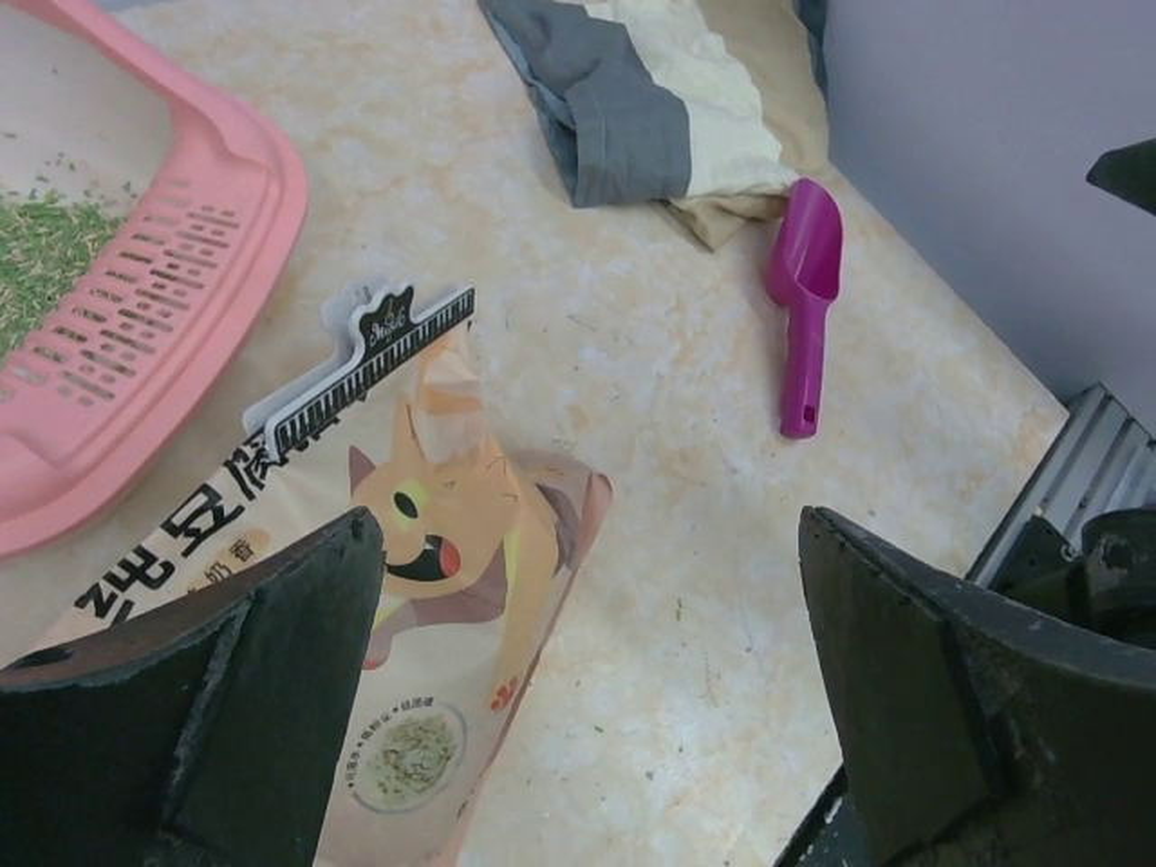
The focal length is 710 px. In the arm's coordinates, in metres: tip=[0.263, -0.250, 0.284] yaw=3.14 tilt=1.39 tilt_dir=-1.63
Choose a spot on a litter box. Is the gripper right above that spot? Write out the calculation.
Litter box: at (102, 118)
Going straight down, the gripper lands at: (462, 674)
Gap right in the image ≈ -0.229 m
Gap up in the image ≈ 0.291 m
Image right, in the arm's axes = (cos(yaw), sin(yaw)) = (cos(3.14), sin(3.14)) = (-1.000, 0.002)
Image up, in the arm's axes = (-sin(yaw), cos(yaw)) = (-0.002, -1.000)
Move = gap right × image right + gap up × image up = -0.229 × (-1.000, 0.002) + 0.291 × (-0.002, -1.000) = (0.228, -0.291) m
New position = tip + move = (0.263, -0.250) + (0.228, -0.291) = (0.491, -0.541) m
Distance to move = √(0.228² + (-0.291)²) = 0.370 m
Lined up (within 0.02 m)? 0.370 ≥ 0.02, so no
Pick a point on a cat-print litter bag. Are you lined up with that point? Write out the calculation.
Cat-print litter bag: at (492, 528)
Going straight down, the gripper lands at: (462, 674)
Gap right in the image ≈ 0.005 m
Gap up in the image ≈ 0.062 m
Image right, in the arm's axes = (cos(yaw), sin(yaw)) = (cos(3.14), sin(3.14)) = (-1.000, 0.002)
Image up, in the arm's axes = (-sin(yaw), cos(yaw)) = (-0.002, -1.000)
Move = gap right × image right + gap up × image up = 0.005 × (-1.000, 0.002) + 0.062 × (-0.002, -1.000) = (-0.005, -0.062) m
New position = tip + move = (0.263, -0.250) + (-0.005, -0.062) = (0.258, -0.312) m
Distance to move = √((-0.005)² + (-0.062)²) = 0.062 m
Lined up (within 0.02 m)? 0.062 ≥ 0.02, so no
